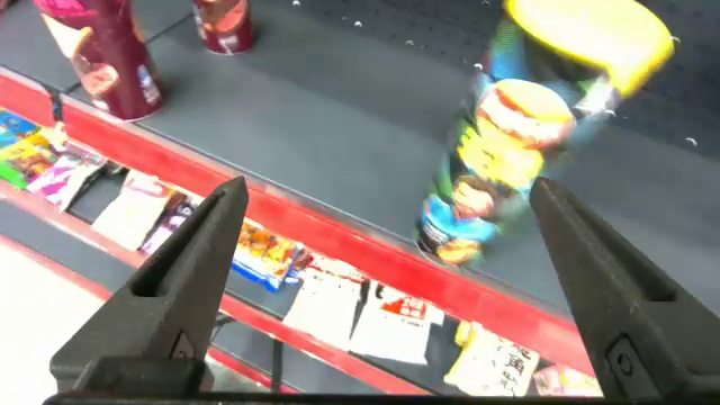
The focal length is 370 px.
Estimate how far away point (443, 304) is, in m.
0.320
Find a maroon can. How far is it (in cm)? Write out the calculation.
Pixel: (96, 32)
Edge pixels: (73, 66), (141, 32)
Size in the image = sqrt((141 - 73)^2 + (66 - 32)^2) = 76 px
Real size ≈ 6.1 cm
Distance = focal length * real size / size in the image = 370 * 6.1 / 76 = 29.7 cm
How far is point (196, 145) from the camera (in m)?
0.361
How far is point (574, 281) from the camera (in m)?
0.101
